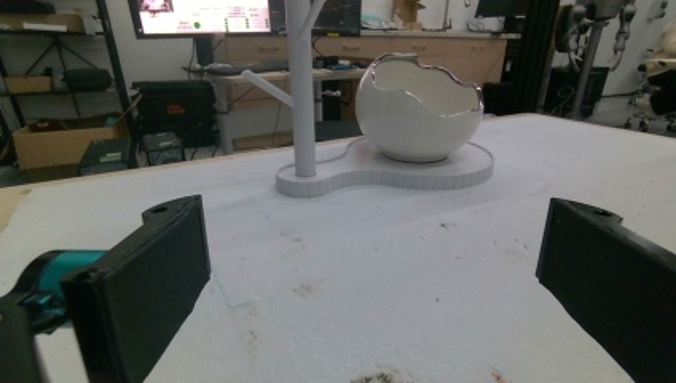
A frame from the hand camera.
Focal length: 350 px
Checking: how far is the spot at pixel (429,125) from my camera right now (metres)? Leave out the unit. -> 0.329
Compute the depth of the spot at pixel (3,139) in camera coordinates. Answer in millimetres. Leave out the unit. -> 2206
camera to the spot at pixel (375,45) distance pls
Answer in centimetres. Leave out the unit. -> 279.0
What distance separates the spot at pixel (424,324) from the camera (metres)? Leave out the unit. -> 0.179
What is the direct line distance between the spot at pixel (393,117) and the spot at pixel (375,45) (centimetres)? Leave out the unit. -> 270.6
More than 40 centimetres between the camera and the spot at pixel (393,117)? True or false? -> false
